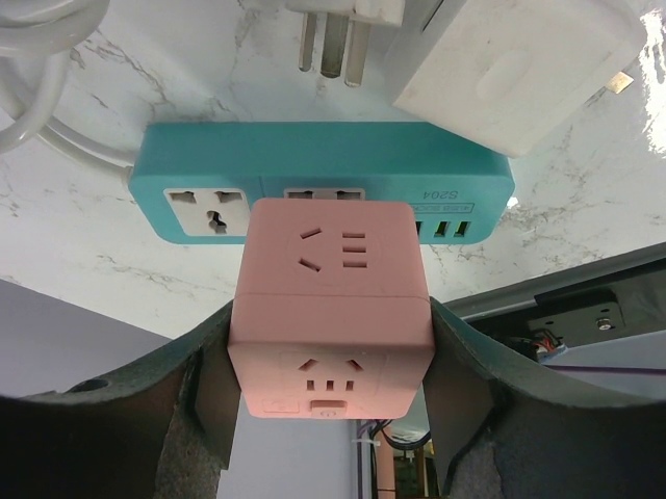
Could you tell me how far apart the teal power strip at pixel (x=198, y=156) and the white charger at pixel (x=520, y=72) really are? A rough figure will do. Tell me briefly.
Answer: Roughly 120 mm in a straight line.
If you stretched a string from the three-prong white plug at pixel (x=333, y=31) straight to the spot at pixel (x=379, y=20), how long would it be? A rough figure will do. Tell me briefly.
Answer: Best guess: 13 mm.
Of the spot at pixel (x=311, y=310) and the teal power strip at pixel (x=198, y=156), which has the smaller depth? Answer in a sentence.
Answer: That's the spot at pixel (x=311, y=310).
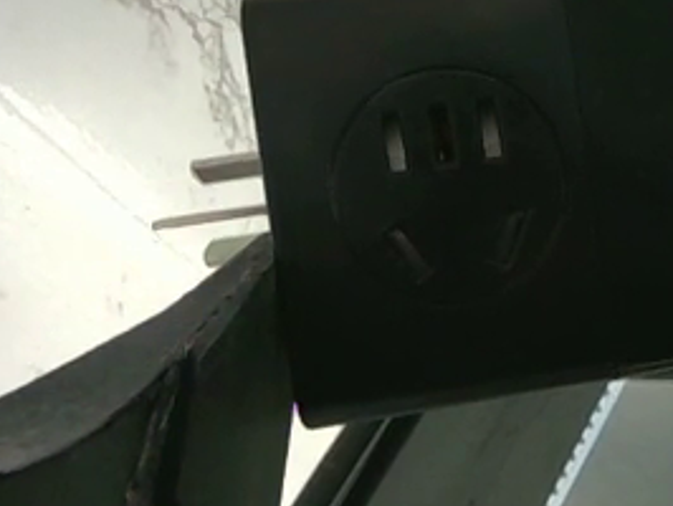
Could you tell me how far apart the spot at pixel (x=388, y=431) and the spot at pixel (x=532, y=64) really are? A rough figure will do. Tell me briefly.
Answer: Roughly 392 mm in a straight line.
If you stretched a string from the spot at pixel (x=59, y=231) straight to the spot at pixel (x=208, y=115), how long would it be? A rough figure will do. Tell me briefly.
Answer: Best guess: 73 mm.
Of the spot at pixel (x=388, y=431) and the spot at pixel (x=3, y=312), which has the smaller depth? Answer in a sentence.
Answer: That's the spot at pixel (x=3, y=312).
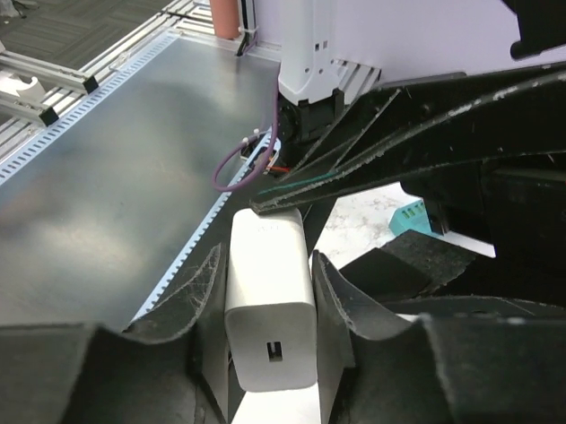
Could you tell me how far apart the white adapter at pixel (x=267, y=291) and the spot at pixel (x=199, y=322) really are? A rough figure will do. Tell me briefly.
Answer: Roughly 41 mm in a straight line.
If you stretched a string from the spot at pixel (x=60, y=181) straight to the spot at pixel (x=41, y=33), how long would it be? A rough figure will do. Tell me briefly.
Answer: Best guess: 2093 mm.
Of the spot at pixel (x=520, y=215) and the spot at pixel (x=283, y=413), which has the smaller depth? Answer in a sentence.
Answer: That's the spot at pixel (x=520, y=215).
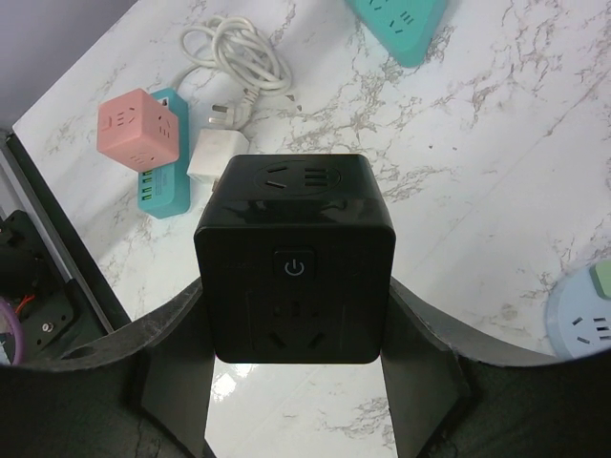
Could you tell me how far apart the pale blue socket at pixel (x=581, y=323) and the spot at pixel (x=77, y=283) really are? A rough figure will do. Tell me briefly.
Answer: Roughly 510 mm in a straight line.
If you stretched a string from the spot at pixel (x=470, y=411) straight to the spot at pixel (x=110, y=96), how long would it be? A rough figure will do. Tell me briefly.
Answer: Best guess: 602 mm.
Of the spot at pixel (x=410, y=61) and the pale blue socket at pixel (x=581, y=323), which has the smaller depth? Answer in a sentence.
Answer: That's the pale blue socket at pixel (x=581, y=323).
